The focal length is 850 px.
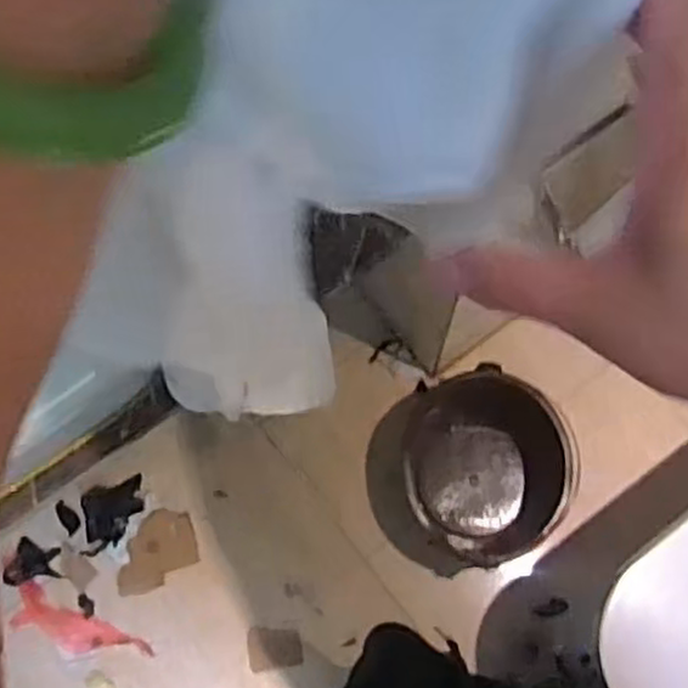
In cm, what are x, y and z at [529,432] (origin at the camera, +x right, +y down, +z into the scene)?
(31.4, 15.1, 140.2)

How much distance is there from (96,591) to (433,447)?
0.592 metres

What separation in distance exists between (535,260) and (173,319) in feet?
1.794

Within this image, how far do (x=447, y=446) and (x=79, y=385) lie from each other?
0.766 m

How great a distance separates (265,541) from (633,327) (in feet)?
3.978

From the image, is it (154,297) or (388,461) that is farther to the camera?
(388,461)

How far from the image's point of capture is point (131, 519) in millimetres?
1430

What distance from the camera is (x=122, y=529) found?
4.672ft

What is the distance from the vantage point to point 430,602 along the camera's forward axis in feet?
4.445

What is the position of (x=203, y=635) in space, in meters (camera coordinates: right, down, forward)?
(-0.224, 0.472, 1.368)

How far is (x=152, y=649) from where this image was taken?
1357 millimetres

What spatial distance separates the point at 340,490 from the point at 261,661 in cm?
30.2

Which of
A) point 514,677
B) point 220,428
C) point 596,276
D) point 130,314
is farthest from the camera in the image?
point 220,428

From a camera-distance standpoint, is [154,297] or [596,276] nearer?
[596,276]

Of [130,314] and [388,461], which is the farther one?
[388,461]

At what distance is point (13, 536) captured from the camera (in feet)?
4.700

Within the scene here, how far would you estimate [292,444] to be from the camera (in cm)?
144.9

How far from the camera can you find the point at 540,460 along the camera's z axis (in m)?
1.401

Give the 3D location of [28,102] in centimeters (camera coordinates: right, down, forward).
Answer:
(-4.9, -3.7, 14.2)

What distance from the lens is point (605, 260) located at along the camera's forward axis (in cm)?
27.2

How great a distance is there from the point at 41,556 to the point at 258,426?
1.319 feet

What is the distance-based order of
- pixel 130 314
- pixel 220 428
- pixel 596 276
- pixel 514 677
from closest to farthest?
pixel 596 276
pixel 130 314
pixel 514 677
pixel 220 428

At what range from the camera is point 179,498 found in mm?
1436
